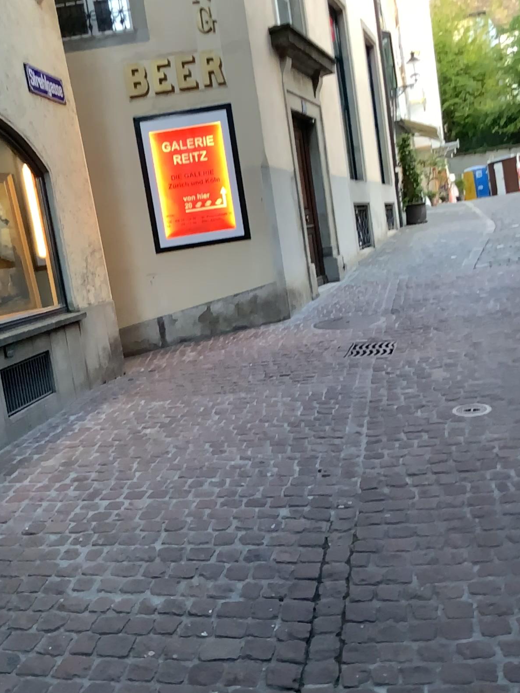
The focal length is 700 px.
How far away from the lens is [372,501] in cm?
300

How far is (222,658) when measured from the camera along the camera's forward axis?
2107 mm

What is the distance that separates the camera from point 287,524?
2881 millimetres

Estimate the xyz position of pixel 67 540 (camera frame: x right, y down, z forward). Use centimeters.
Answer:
(-79, 80, 292)

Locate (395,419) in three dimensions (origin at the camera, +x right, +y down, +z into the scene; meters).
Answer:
(0.76, 0.41, 3.99)

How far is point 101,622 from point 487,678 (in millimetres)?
1202

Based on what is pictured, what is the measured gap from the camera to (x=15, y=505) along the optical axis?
3.33 metres

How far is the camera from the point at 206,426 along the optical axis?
4263 mm

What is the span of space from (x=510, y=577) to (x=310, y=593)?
2.12 ft

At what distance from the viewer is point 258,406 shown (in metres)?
4.56

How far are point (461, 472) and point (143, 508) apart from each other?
1419 mm

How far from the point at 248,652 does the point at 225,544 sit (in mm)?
663

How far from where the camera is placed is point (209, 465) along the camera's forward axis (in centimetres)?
361

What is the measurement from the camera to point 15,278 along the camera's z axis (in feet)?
15.6

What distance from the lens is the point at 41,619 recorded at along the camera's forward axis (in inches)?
93.8

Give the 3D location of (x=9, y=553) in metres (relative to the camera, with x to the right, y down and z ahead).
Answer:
(-1.02, 0.84, 2.86)
